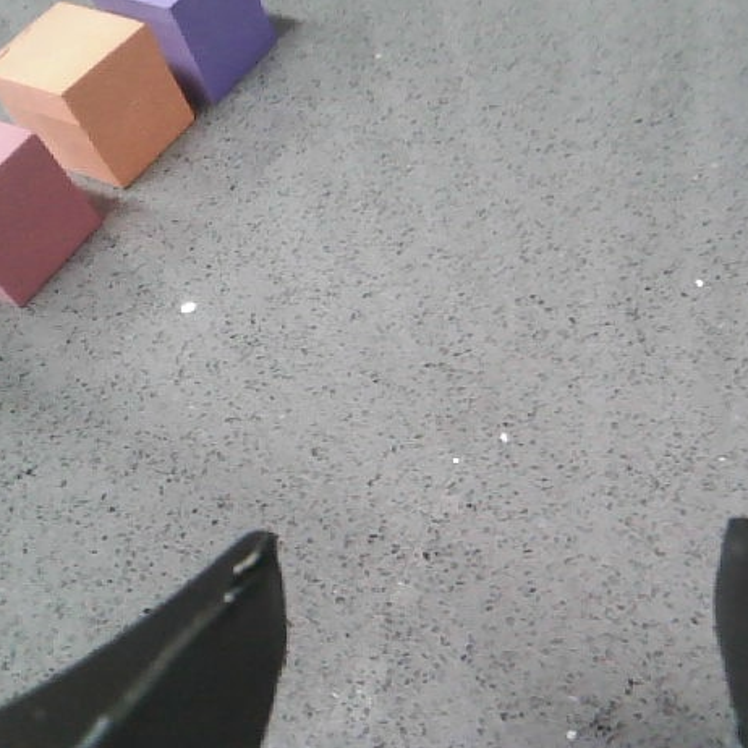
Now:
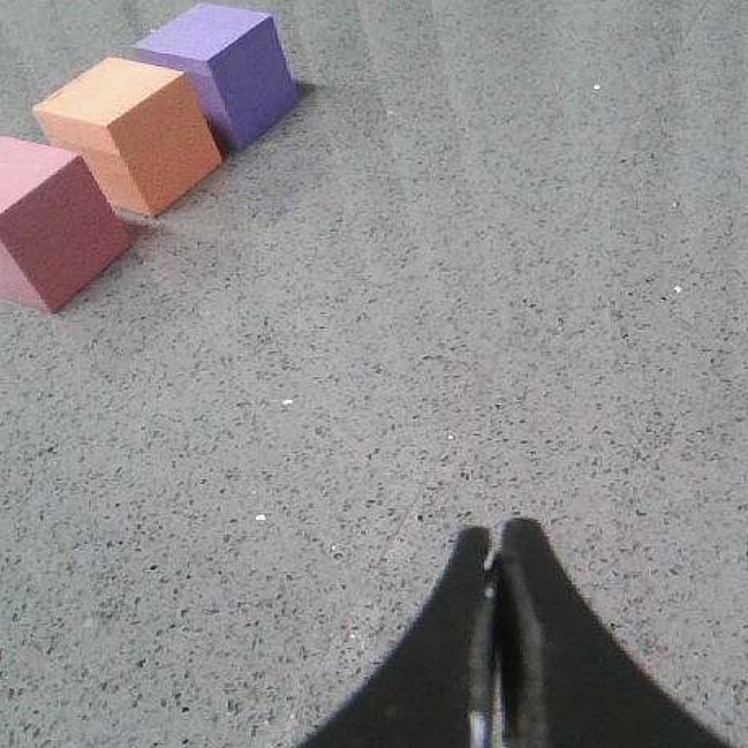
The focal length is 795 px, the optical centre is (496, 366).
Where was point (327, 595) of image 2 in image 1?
[331, 644]
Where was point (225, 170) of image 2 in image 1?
[199, 130]
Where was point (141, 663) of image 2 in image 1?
hidden
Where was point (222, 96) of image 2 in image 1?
[189, 44]
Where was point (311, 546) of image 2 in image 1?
[312, 588]
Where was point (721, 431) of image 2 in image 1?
[745, 456]
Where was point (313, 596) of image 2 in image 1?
[315, 646]
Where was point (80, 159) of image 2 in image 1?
[34, 137]
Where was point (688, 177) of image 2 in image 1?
[711, 142]
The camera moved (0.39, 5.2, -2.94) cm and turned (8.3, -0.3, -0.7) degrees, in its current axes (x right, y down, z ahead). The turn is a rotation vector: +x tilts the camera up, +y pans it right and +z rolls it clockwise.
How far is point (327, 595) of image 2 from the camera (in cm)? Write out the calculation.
Match in image 1: (331, 644)
Lens distortion: small
With the camera's turn undone = (331, 644) rotated by (-8.3, 0.3, 0.7) degrees = (320, 779)
Shift in y = 779 - 595 = 184 px
Pixels from centre = 779 - 366 = 413 px
Depth = (focal length * move down - pixels from centre * move ahead) / shift = (795 * 5.2 - 413 * (-2.94)) / 184 = (4134 - (-1214.22)) / 184 = 5348.22 / 184 = 29.1 cm
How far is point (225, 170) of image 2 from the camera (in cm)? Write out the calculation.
Match in image 1: (199, 130)
Lens distortion: small
With the camera's turn undone = (199, 130) rotated by (-8.3, 0.3, 0.7) degrees = (215, 248)
Shift in y = 248 - 170 = 78 px
Pixels from centre = 248 - 366 = -118 px
Depth = (focal length * move down - pixels from centre * move ahead) / shift = (795 * 5.2 - (-118) * (-2.94)) / 78 = (4134 - 346.92) / 78 = 3787.08 / 78 = 48.6 cm
